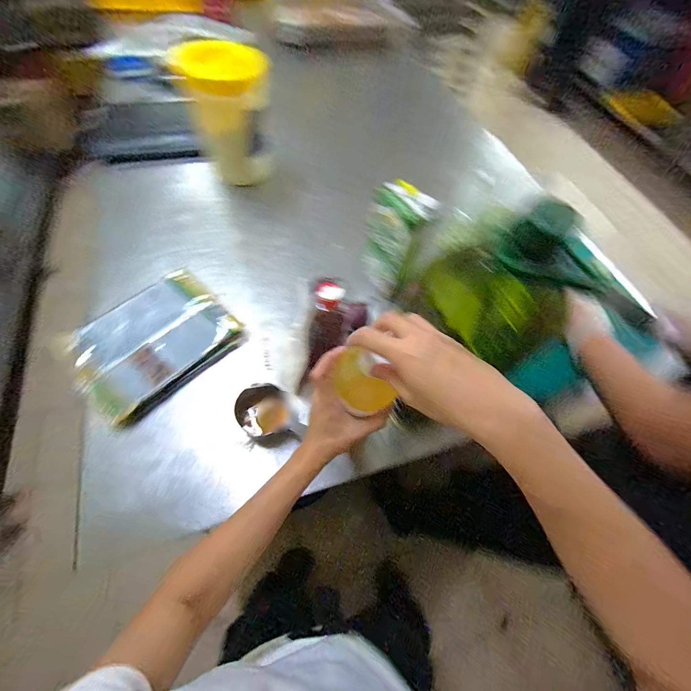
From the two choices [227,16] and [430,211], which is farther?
[227,16]

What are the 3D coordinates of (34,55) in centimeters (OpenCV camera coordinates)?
(-163.4, -152.3, 166.4)

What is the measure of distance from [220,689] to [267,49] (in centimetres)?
157.3

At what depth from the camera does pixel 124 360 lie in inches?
20.39

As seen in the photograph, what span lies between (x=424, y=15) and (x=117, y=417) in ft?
8.598

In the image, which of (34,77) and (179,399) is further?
(34,77)

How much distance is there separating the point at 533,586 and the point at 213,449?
468 mm

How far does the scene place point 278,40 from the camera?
1064 millimetres

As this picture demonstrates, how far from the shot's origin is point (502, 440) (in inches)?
7.66

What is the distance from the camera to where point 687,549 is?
0.377m

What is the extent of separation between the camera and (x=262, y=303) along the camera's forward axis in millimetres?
646

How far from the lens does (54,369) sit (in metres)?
0.511

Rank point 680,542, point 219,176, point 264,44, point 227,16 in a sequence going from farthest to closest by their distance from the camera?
point 227,16 > point 264,44 > point 219,176 > point 680,542

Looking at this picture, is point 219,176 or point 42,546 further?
point 219,176

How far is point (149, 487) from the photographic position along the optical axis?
46.3 centimetres

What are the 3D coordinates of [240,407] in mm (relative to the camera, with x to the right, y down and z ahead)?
(-158, 94, 478)

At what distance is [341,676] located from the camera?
0.274m

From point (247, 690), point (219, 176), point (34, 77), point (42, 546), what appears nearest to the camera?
point (247, 690)

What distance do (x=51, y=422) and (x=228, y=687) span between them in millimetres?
467

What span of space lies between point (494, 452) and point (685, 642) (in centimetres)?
14.8

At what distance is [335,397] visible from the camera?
345 mm

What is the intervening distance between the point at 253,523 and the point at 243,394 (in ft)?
0.641

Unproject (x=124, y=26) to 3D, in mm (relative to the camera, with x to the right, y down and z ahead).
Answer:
(-718, -1035, 1027)
